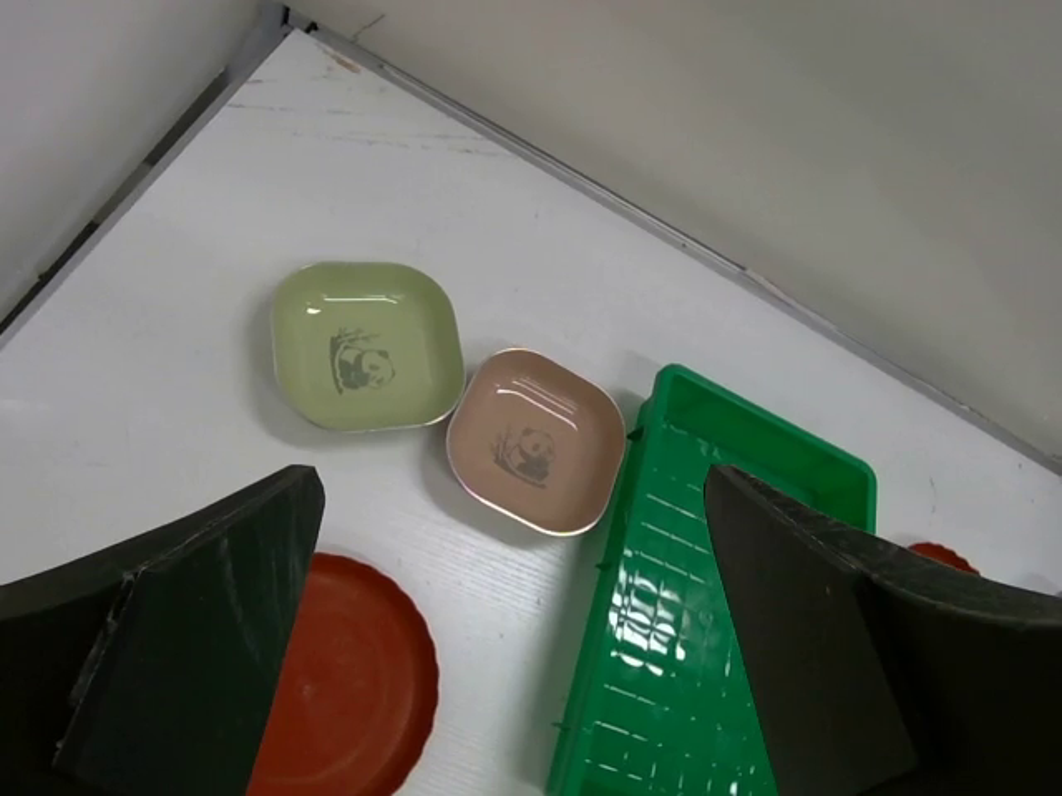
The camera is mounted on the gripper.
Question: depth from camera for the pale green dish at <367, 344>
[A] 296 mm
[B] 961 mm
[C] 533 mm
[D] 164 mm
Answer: C

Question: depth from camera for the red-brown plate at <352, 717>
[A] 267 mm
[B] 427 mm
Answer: B

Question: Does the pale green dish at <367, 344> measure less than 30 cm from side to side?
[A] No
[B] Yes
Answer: B

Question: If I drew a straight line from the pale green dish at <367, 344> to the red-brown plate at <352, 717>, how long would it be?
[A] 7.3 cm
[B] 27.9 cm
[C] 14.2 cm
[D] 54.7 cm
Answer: B

